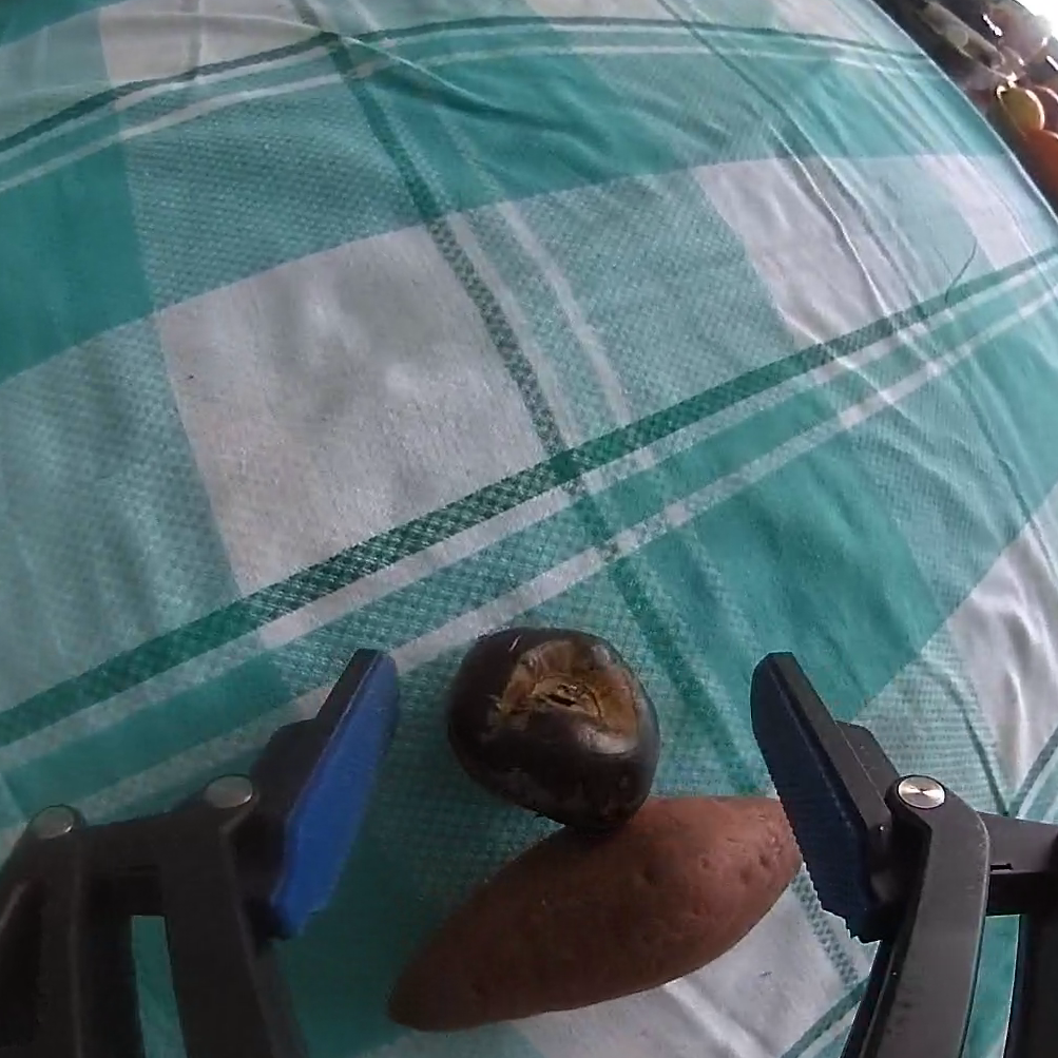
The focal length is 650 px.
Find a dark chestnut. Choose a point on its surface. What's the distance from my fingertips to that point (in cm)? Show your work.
Where the fingertips would meet: pixel (570, 662), depth ≈ 13.1 cm
Dark chestnut: pixel (549, 719), depth ≈ 10.6 cm
Ahead = object depth - fingertip depth = 10.6 - 13.1 = -2.5 cm
Right of the fingertips ≈ -0.4 cm
Down from the fingertips ≈ 0.4 cm
Straight-line distance = √(ahead² + right² + down²) = √((-2.5)² + (-0.4)² + 0.4²) = 2.6 cm
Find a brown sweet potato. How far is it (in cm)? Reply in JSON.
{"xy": [583, 920], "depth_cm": 9.5}
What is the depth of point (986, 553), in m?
0.202
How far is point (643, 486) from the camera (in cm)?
16.1
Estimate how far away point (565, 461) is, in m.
0.156
